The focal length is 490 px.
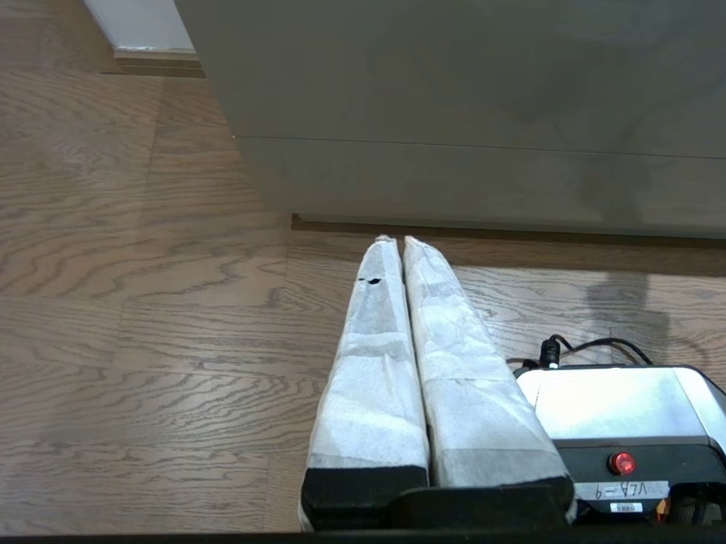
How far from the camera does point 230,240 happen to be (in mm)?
995

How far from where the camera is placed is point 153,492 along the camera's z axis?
855 millimetres

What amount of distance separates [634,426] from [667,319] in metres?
0.382

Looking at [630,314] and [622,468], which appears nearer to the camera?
[622,468]

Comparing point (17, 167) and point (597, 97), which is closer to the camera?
point (597, 97)

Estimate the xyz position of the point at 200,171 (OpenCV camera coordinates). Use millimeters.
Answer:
(-345, -213, 1044)

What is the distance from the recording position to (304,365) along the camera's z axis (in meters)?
0.921

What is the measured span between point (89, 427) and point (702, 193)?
3.583ft

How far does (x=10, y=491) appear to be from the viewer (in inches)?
33.72

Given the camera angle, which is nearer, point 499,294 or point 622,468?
point 622,468

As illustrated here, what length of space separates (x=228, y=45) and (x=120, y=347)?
2.191 ft

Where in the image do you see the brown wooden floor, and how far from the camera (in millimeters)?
(61, 302), 956 millimeters

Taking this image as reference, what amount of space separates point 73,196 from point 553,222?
3.131 ft

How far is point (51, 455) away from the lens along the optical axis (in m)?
0.874

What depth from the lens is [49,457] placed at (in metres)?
0.872

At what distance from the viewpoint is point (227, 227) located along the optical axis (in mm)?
1005

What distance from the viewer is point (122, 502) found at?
0.849 m

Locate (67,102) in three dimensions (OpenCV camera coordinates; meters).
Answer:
(-0.658, -0.379, 1.093)
